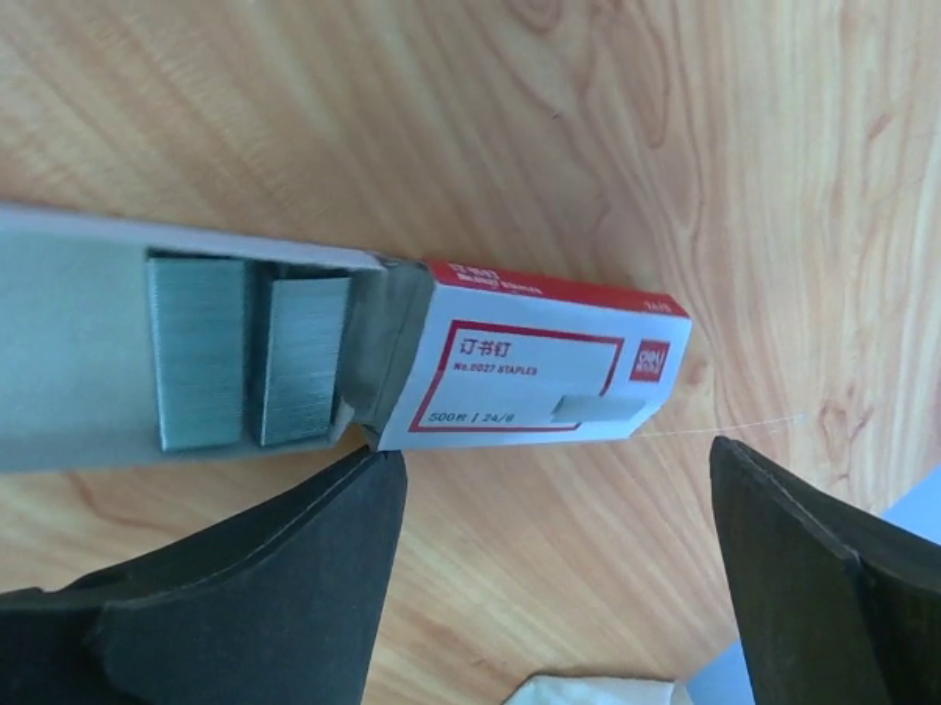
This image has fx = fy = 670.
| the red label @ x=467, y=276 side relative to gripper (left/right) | left |
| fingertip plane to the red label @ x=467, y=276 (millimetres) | 10 |
